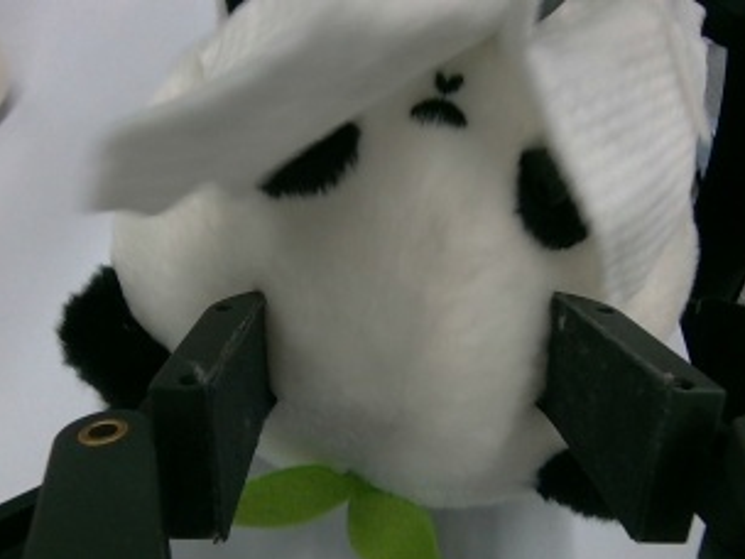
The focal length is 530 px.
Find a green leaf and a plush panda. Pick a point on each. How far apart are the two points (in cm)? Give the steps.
Green leaf: at (285, 496), depth ≈ 11.9 cm
Plush panda: at (405, 165), depth ≈ 10.1 cm
Difference in the image plane ≈ 7.4 cm
Depth difference = 11.9 − 10.1 = 1.8 cm
Total distance = √(difference in the image plane² + depth difference²) = √(7.4² + 1.8²) = 7.6 cm
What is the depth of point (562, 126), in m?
0.08
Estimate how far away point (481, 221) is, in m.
0.11
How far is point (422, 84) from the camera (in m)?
0.09
